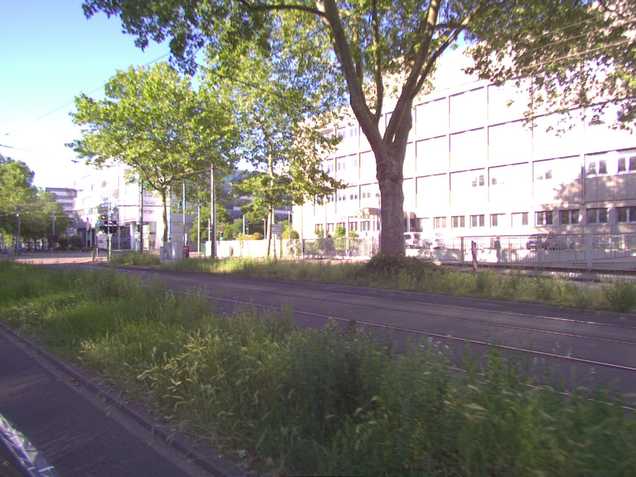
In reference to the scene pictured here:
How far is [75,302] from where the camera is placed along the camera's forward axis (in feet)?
24.7

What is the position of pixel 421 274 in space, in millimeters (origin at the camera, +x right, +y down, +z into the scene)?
(3301, 1093, 12485)

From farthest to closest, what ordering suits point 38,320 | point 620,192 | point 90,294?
point 620,192, point 90,294, point 38,320

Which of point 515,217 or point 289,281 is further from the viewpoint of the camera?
point 515,217

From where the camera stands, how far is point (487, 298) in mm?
9890

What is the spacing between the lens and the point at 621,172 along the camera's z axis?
36411mm

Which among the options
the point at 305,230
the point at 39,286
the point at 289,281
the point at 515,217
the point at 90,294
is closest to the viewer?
the point at 90,294

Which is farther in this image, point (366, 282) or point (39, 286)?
point (366, 282)

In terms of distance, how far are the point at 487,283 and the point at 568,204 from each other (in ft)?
115

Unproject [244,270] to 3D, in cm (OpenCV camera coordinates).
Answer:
(-331, 142, 1807)

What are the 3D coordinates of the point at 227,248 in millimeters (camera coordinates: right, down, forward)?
(-11435, 1233, 50432)

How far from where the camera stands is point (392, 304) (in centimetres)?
1028

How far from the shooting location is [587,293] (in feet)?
33.5

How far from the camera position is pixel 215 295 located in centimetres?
1261

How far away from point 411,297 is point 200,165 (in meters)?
21.5

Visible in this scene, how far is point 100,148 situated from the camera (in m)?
29.8

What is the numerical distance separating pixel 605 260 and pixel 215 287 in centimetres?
1856

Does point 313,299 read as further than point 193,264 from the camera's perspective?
No

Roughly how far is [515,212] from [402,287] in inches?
1432

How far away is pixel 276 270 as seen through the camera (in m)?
17.0

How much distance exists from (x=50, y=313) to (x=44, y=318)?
12cm

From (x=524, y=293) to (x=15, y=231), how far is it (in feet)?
294

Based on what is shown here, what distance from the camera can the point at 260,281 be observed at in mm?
16182
